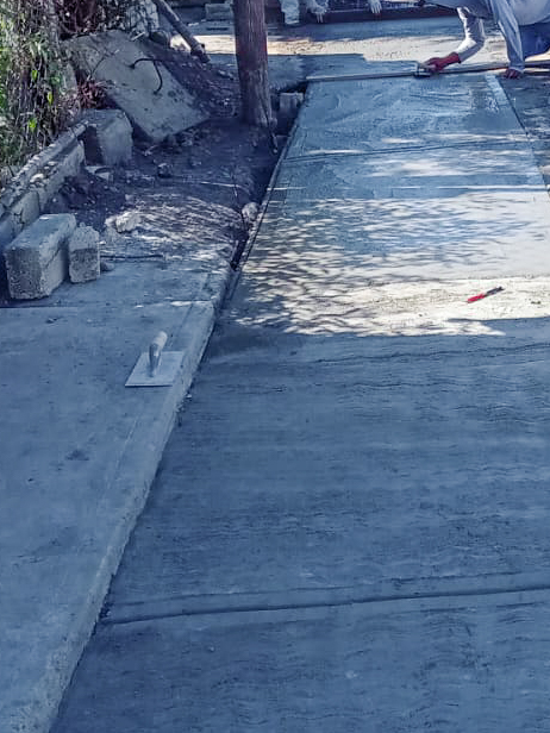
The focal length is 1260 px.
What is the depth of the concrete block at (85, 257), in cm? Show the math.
Endpoints: (83, 223), (83, 284)
Actual size ≈ 26.3 cm
Size in the image = 284 - 223 = 61 px
Distance = focal length · actual size / size in the image = 1260 · 26.3 / 61 = 543.2 cm
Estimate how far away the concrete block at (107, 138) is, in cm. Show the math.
Endpoints: (107, 108), (107, 168)
Actual size ≈ 34.7 cm
Size in the image = 168 - 108 = 60 px
Distance = focal length · actual size / size in the image = 1260 · 34.7 / 60 = 728.7 cm
